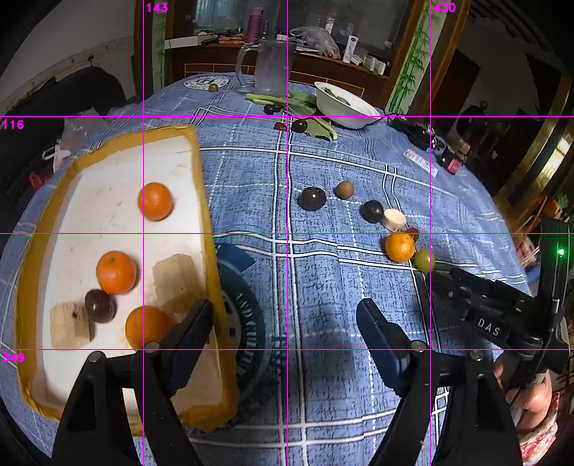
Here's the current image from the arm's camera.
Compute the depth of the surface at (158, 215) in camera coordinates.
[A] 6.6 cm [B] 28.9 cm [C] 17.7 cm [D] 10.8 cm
C
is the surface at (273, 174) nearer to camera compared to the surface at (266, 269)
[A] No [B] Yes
A
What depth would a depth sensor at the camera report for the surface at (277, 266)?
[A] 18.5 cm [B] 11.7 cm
A
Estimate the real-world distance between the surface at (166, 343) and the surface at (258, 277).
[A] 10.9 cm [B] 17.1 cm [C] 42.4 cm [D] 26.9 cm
A
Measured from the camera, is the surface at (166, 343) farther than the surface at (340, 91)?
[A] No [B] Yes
A
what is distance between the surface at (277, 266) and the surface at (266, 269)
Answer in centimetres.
1.0 cm
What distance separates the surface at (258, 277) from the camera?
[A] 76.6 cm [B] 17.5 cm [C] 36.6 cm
B
